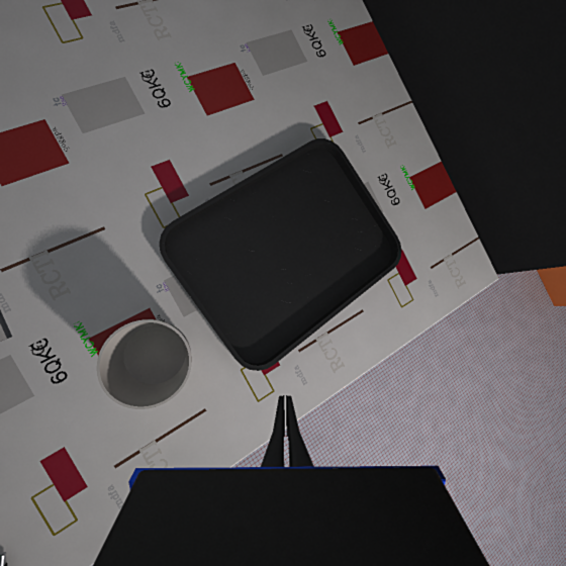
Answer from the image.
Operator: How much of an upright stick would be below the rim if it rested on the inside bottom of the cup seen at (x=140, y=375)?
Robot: Approx. 6.0 cm
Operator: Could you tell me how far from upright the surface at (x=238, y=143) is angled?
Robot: Approx. 90°
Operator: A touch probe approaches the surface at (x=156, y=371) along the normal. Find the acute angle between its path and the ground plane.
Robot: Approx. 90°
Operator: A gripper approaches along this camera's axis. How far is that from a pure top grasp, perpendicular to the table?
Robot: Approx. 16°
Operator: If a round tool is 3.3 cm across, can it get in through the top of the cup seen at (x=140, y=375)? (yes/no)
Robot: Yes
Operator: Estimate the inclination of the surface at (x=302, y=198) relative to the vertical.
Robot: Approx. 90°
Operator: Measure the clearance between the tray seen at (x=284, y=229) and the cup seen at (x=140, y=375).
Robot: Approx. 2.8 cm
